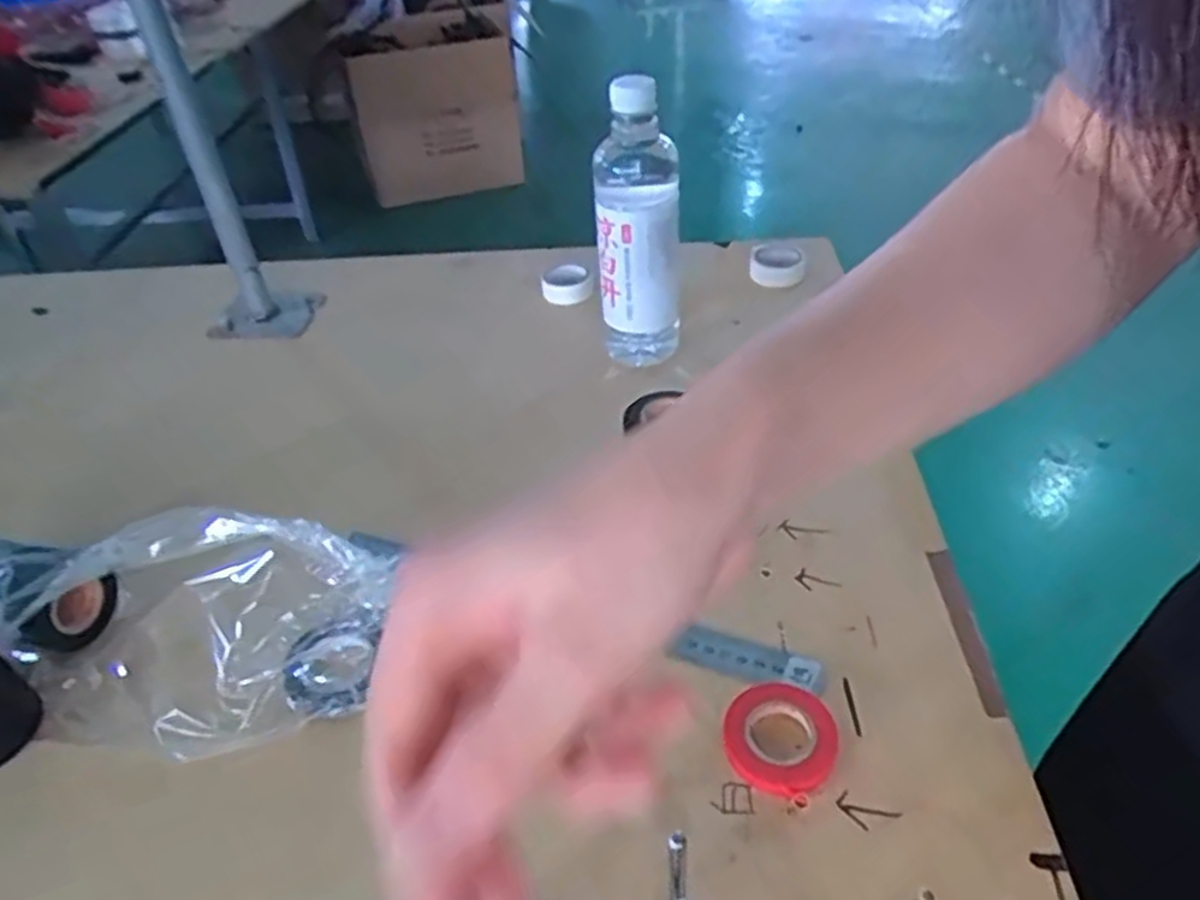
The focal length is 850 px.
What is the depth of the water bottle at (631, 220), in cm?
66.3
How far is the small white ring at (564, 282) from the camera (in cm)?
82.8
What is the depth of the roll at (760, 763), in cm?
44.7
